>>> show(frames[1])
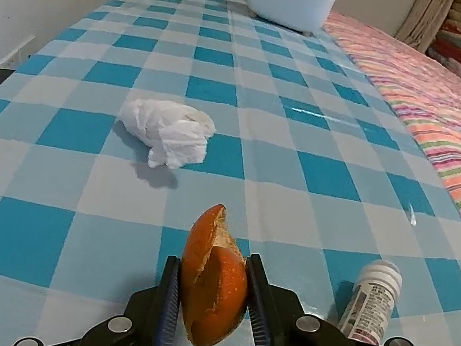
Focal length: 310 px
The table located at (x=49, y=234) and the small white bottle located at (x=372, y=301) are 0.20 m apart.
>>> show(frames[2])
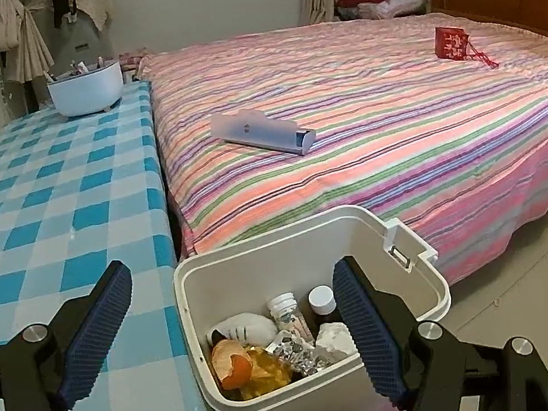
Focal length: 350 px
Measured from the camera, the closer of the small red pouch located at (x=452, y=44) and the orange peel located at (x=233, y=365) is the orange peel.
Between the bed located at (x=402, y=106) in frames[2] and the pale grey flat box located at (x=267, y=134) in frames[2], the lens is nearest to the pale grey flat box.
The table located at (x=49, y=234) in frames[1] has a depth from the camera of 0.17 m.
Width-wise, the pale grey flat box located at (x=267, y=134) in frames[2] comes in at 0.05 m.
